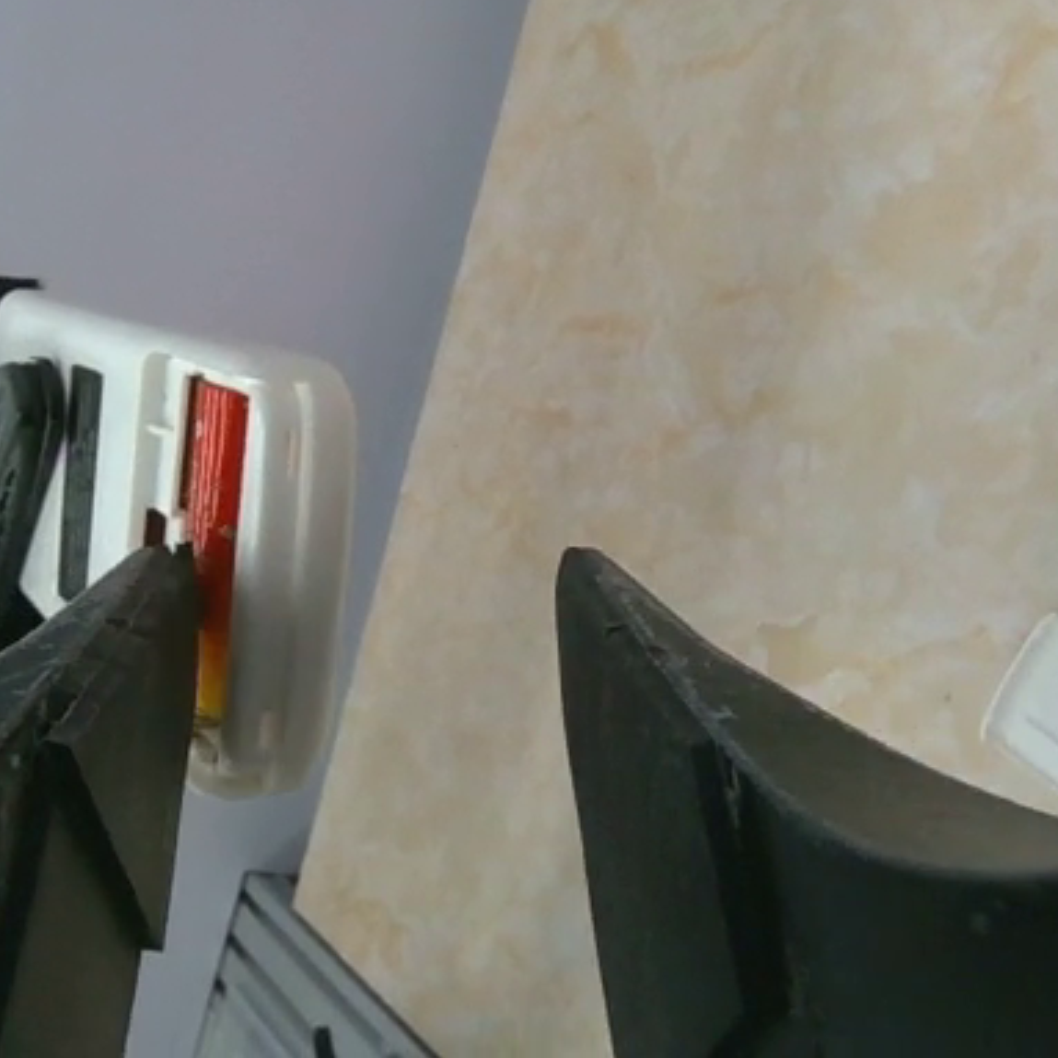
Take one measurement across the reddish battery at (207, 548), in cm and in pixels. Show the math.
True size ≈ 3.5 cm
Opposite edges: (196, 688), (220, 388)
Size in the image = √((220 - 196)² + (688 - 388)²) = 301 px
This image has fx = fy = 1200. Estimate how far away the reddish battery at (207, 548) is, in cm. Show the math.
Distance = focal length × true size / size in the image = 1200 × 3.5 / 301 = 14.0 cm
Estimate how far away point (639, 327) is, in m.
0.602
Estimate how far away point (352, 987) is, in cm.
65.7
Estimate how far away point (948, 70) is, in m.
0.482
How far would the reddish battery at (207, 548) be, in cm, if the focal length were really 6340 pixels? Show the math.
Distance = focal length × true size / size in the image = 6340 × 3.5 / 301 = 73.7 cm
